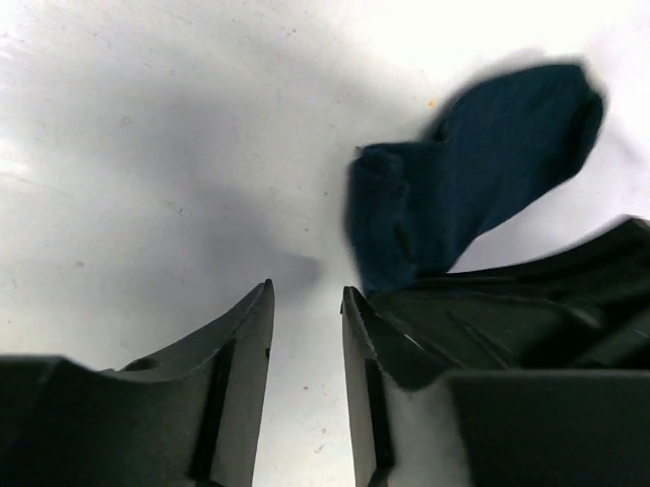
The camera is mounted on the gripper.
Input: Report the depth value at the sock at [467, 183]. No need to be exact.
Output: Approx. 20 cm.
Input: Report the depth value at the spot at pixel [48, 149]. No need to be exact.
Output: Approx. 11 cm.
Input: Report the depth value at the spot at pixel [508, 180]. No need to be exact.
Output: Approx. 22 cm.
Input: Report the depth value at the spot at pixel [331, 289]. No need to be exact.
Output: Approx. 19 cm.
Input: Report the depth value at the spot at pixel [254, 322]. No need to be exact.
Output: Approx. 12 cm.
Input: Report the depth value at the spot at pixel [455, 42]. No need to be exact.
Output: Approx. 17 cm.
